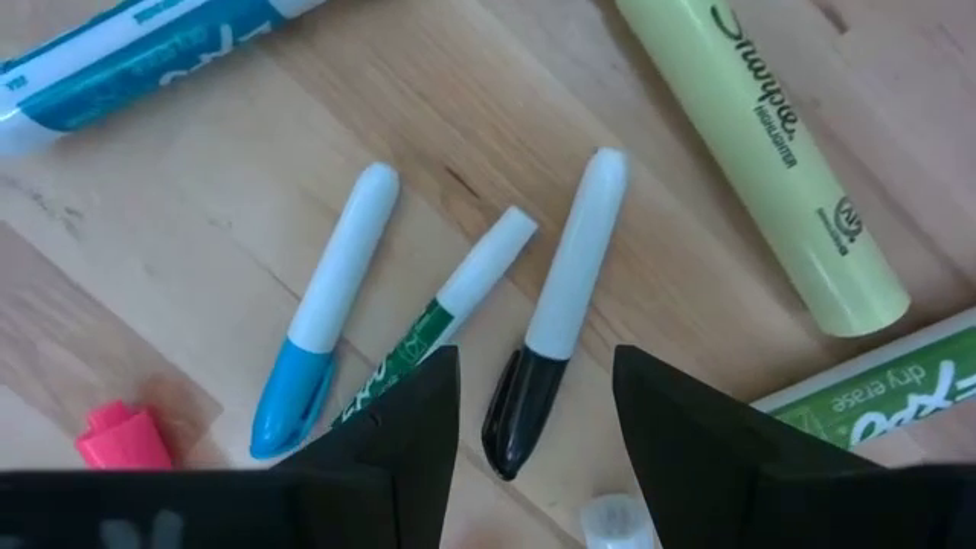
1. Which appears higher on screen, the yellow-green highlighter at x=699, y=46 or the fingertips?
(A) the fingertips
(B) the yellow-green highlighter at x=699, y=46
B
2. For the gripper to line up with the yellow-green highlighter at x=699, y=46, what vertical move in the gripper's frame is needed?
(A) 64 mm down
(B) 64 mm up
B
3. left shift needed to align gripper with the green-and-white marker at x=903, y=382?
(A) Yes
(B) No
B
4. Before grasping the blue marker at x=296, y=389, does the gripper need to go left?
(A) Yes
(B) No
A
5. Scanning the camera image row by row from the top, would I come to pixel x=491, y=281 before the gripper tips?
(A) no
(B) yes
B
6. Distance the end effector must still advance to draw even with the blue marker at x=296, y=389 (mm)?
16 mm
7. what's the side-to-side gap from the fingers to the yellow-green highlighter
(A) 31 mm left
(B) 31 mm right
B
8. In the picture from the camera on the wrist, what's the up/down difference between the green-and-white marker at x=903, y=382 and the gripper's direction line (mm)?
5 mm down
